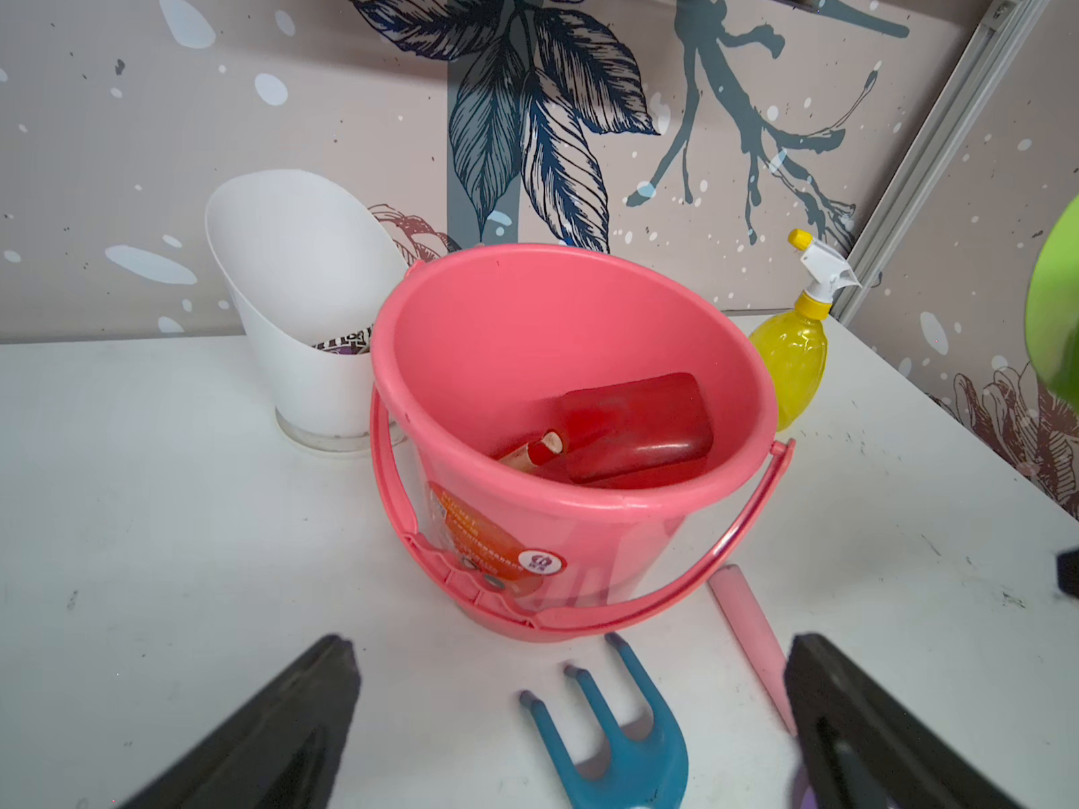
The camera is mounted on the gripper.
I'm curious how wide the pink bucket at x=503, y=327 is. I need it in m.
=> 0.221 meters
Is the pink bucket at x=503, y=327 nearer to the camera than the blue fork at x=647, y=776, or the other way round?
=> the blue fork
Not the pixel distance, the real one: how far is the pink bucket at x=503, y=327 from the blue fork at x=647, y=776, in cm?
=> 26.2 centimeters
